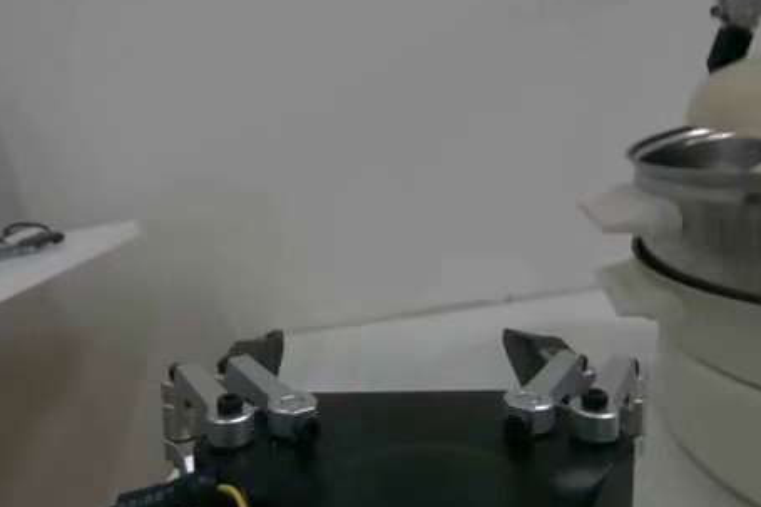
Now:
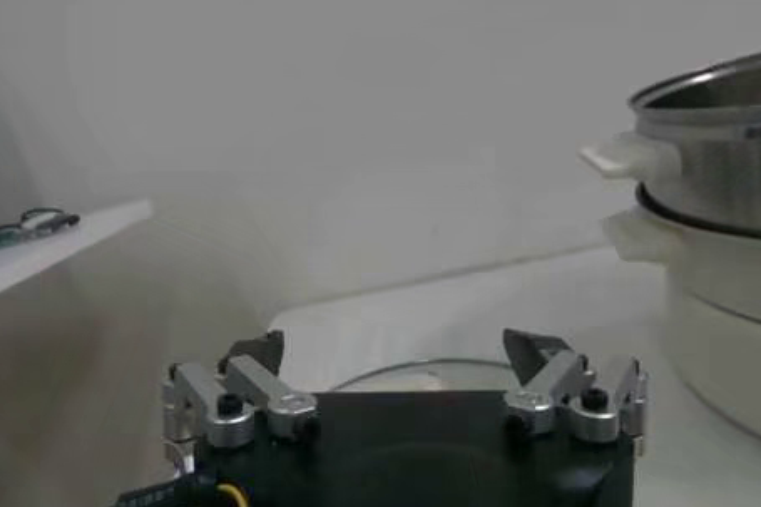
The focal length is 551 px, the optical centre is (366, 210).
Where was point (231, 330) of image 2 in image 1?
[213, 355]
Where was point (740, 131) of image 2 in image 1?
[738, 195]
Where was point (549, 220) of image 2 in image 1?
[540, 260]
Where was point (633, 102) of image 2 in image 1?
[630, 154]
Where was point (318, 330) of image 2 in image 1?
[302, 361]
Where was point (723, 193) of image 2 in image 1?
[721, 255]
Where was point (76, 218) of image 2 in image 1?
[59, 236]
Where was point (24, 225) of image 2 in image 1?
[6, 240]
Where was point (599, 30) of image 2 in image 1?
[597, 75]
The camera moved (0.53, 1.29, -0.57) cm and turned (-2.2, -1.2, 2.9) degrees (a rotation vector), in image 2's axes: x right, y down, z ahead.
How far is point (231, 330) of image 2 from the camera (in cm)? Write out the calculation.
Match in image 1: (213, 355)
Lens distortion: small
Corrected for the turn = (213, 355) rotated by (2.2, 1.2, -2.9) degrees = (234, 339)
Shift in y = 339 − 330 = 9 px, too small to triangulate
Depth by eye ≈ 82.6 cm
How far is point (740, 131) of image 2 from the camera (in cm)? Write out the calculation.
Match in image 1: (738, 195)
Lens distortion: small
Corrected for the turn = (738, 195) rotated by (2.2, 1.2, -2.9) degrees = (754, 154)
Shift in y = 154 − 131 = 23 px
Pixels from centre = 154 − 210 = -56 px
Depth = (focal length × move down − pixels from centre × move ahead) ÷ shift = (551 × 1.29 − (-56) × (-0.57)) ÷ 23 = (710.79 − 31.92) ÷ 23 = 678.87 ÷ 23 = 29.5 cm
